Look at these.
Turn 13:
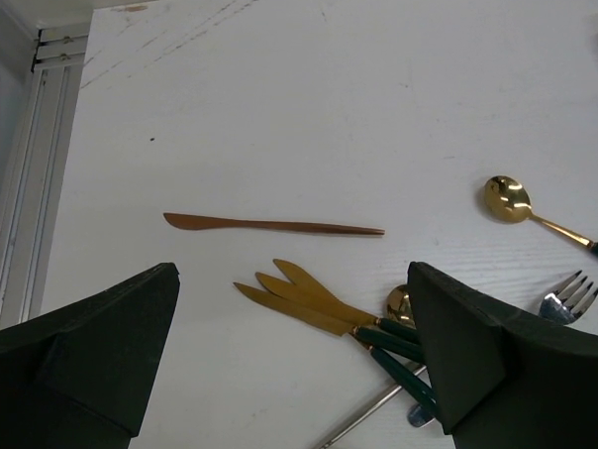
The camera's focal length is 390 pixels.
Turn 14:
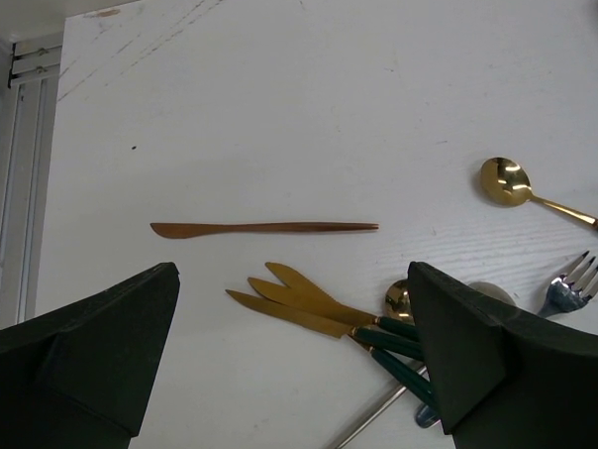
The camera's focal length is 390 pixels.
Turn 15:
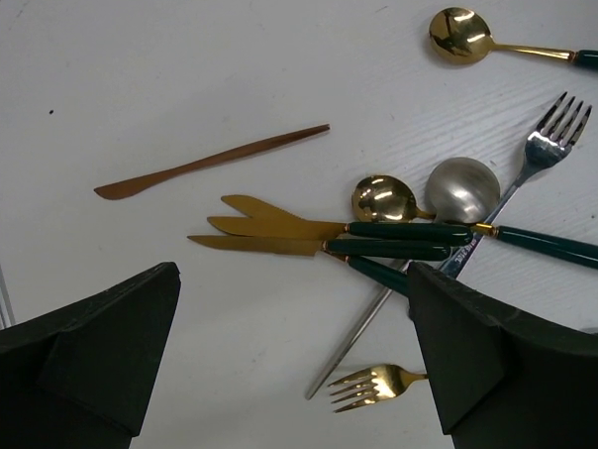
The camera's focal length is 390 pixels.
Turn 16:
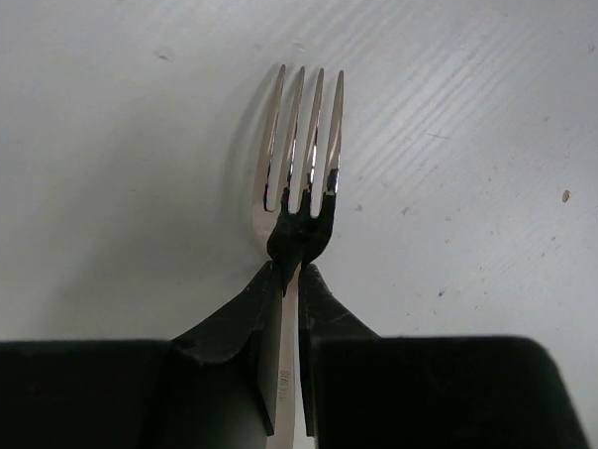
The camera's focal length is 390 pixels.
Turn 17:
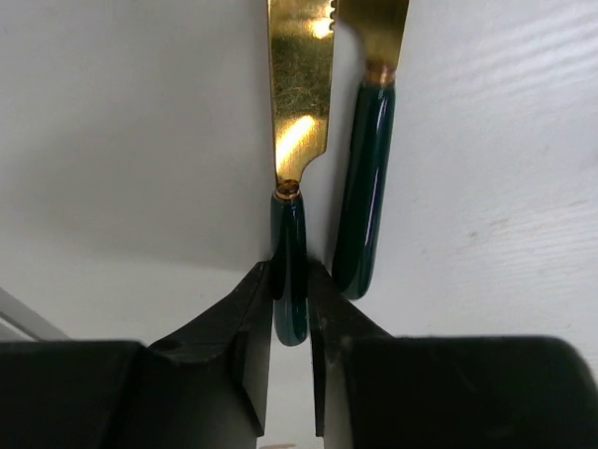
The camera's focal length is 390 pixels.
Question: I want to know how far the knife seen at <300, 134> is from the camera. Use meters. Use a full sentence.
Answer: The range from the camera to the knife seen at <300, 134> is 0.104 metres.

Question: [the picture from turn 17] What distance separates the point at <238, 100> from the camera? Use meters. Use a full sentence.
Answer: In camera coordinates, the point at <238, 100> has a depth of 0.104 metres.

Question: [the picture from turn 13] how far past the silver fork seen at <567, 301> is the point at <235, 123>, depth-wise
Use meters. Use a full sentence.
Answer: The distance from the camera to the point at <235, 123> exceeds that to the silver fork seen at <567, 301> by 0.111 metres.

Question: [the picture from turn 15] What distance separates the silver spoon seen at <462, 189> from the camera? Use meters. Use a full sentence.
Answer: The silver spoon seen at <462, 189> sits 0.261 metres from the camera.

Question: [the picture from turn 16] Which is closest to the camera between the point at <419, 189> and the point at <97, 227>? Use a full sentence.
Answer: Between the point at <419, 189> and the point at <97, 227>, the one more in the foreground is the point at <97, 227>.

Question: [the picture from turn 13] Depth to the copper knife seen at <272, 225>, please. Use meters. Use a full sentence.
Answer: Relative to the camera, the copper knife seen at <272, 225> sits at a depth of 0.363 metres.

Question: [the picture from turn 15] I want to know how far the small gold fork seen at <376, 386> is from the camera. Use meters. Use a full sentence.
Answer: The small gold fork seen at <376, 386> appears at a camera distance of 0.268 metres.

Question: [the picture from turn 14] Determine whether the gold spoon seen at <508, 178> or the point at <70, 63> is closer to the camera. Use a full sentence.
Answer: Of the gold spoon seen at <508, 178> and the point at <70, 63>, nearest the camera position is the gold spoon seen at <508, 178>.

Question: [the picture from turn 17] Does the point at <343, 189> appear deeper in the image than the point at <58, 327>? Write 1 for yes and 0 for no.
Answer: 0

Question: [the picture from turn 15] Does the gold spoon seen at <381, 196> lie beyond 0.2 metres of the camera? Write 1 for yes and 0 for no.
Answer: 1

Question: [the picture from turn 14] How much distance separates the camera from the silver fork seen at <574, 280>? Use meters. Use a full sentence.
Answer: The camera is separated from the silver fork seen at <574, 280> by 0.288 metres.

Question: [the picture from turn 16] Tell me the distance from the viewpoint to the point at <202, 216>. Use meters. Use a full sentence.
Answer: The point at <202, 216> has a depth from the camera of 0.139 metres.

